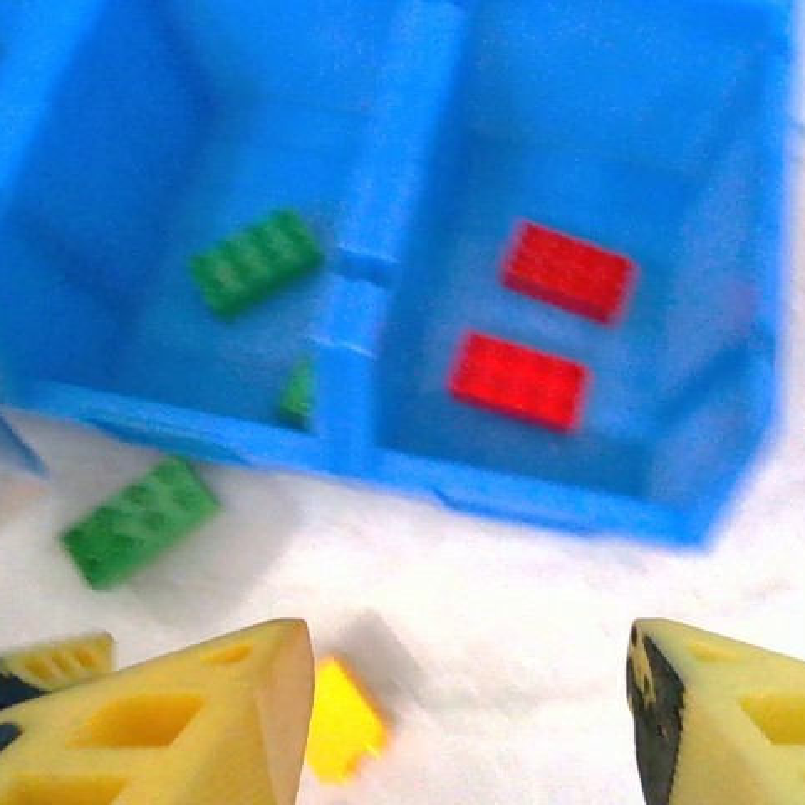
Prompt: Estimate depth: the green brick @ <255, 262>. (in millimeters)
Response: 338

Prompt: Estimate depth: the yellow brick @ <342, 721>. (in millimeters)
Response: 265

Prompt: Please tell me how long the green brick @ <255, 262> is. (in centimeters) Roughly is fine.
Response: 6

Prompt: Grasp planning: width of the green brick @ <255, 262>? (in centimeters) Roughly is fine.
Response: 4

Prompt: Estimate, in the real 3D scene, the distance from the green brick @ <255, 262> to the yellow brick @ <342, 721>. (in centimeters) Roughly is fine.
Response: 22

